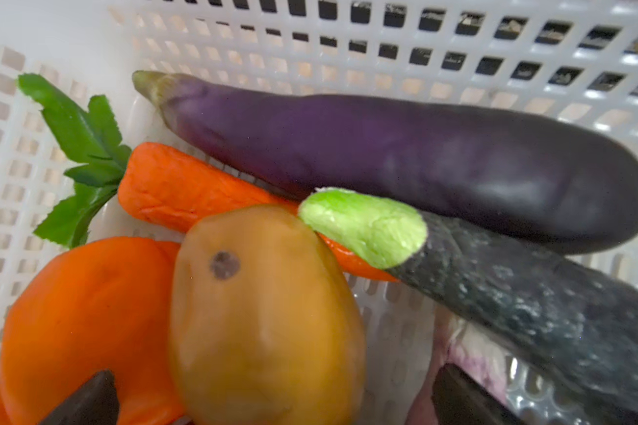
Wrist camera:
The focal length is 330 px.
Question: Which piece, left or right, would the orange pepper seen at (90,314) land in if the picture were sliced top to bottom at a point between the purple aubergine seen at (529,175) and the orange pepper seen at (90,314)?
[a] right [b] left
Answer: b

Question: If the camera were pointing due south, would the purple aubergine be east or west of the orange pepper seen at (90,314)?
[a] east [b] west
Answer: b

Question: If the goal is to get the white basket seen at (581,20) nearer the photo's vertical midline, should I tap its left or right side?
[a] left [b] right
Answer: b

